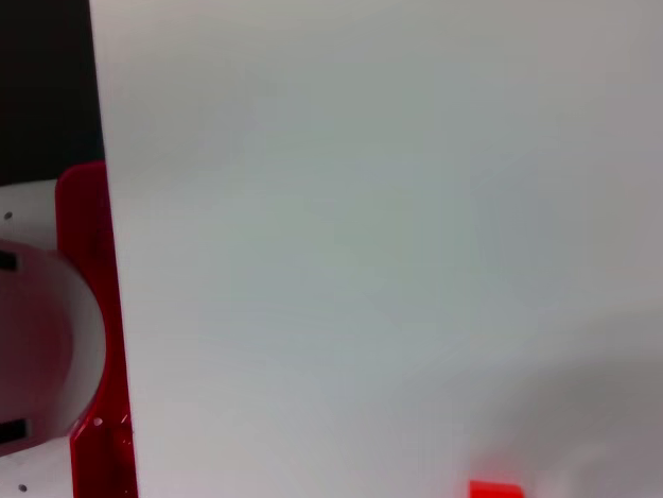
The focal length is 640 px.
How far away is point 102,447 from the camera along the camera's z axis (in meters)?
0.712

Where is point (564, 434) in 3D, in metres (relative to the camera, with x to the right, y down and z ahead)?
(0.074, 0.059, 0.203)

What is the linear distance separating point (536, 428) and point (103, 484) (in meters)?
0.624

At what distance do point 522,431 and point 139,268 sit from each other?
0.459ft

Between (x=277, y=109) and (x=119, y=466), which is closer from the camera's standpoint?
(x=277, y=109)

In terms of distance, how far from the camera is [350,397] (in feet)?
0.699

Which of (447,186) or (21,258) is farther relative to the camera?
(21,258)

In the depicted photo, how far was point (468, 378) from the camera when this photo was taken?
209 mm

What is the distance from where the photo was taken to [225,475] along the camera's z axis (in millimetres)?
215

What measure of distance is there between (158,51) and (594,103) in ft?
0.505

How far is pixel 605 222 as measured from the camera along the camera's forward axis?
21.0 centimetres

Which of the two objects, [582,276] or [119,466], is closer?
[582,276]

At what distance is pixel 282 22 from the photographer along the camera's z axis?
0.763ft

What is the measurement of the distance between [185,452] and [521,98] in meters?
0.165

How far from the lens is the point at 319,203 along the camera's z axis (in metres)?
0.223

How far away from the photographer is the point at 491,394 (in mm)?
208

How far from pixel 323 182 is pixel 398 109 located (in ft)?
0.119

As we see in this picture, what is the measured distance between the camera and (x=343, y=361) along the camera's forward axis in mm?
215

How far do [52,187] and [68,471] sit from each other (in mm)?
316

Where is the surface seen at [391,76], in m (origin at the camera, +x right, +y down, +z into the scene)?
(0.021, -0.060, 0.225)

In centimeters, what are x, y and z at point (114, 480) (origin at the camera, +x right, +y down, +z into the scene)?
(-24.1, 25.7, 72.2)
